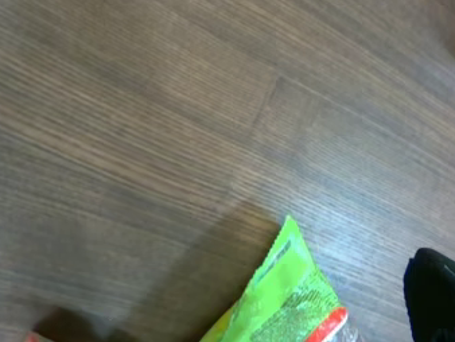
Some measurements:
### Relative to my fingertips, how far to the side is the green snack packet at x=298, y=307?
right by 6.6 cm

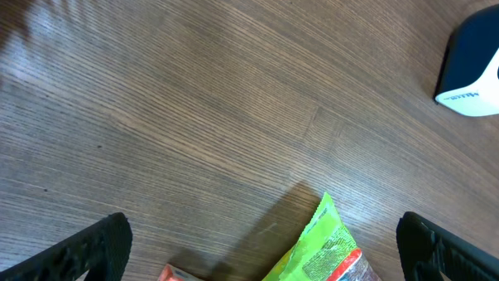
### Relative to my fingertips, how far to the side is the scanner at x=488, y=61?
right by 24.0 cm

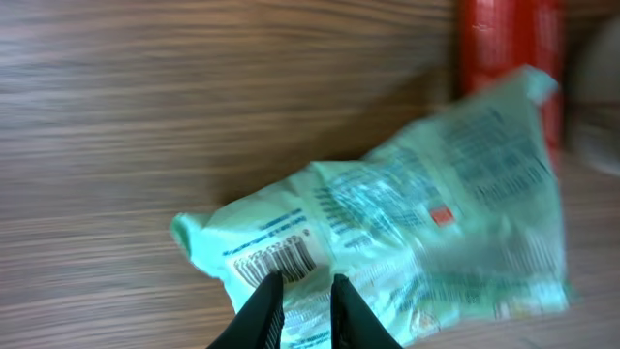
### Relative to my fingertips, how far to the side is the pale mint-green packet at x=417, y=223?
right by 3.8 cm

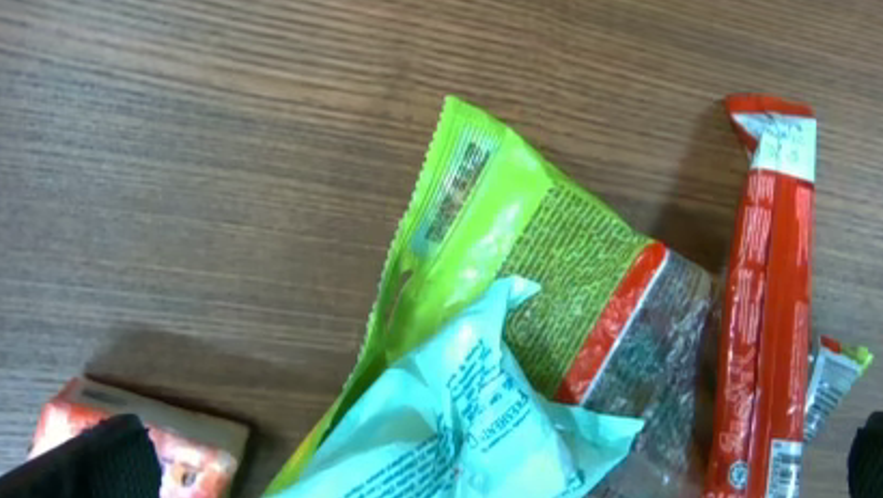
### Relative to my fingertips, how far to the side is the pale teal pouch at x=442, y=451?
left by 1.6 cm

